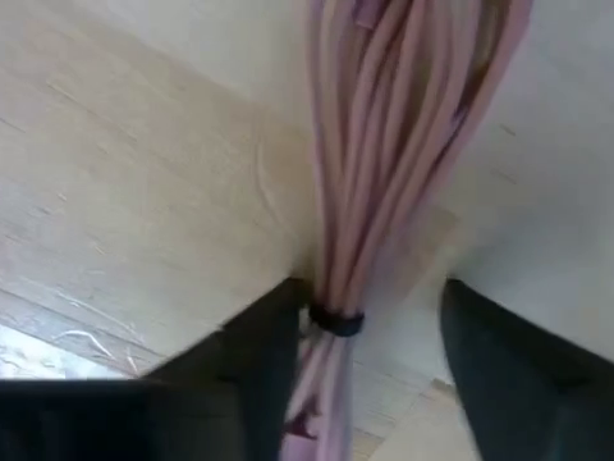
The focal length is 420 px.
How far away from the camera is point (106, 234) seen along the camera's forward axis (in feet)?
0.360

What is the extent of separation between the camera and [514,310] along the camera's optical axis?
11.3 cm

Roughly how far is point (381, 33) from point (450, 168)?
3.3 centimetres

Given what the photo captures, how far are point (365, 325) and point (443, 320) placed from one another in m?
0.023

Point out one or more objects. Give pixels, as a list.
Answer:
- black tie (335, 319)

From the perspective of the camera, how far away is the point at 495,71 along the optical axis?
3.38 inches

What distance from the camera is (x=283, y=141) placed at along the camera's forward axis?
97mm

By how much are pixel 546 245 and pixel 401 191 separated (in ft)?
0.146

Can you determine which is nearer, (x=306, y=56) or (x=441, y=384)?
(x=306, y=56)

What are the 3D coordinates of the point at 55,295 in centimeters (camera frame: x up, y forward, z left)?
(-1.8, 11.7, 6.9)

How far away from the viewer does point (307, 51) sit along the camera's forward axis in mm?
88

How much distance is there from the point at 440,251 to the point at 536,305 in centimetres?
3.4

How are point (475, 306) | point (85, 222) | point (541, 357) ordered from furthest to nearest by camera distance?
point (85, 222)
point (475, 306)
point (541, 357)

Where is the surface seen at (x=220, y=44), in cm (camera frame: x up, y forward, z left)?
(4.0, 9.1, 1.9)

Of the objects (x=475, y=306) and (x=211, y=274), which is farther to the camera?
(x=211, y=274)

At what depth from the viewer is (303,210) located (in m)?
0.103

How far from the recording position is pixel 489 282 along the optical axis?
11.0 cm

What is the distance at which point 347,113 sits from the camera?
0.092m
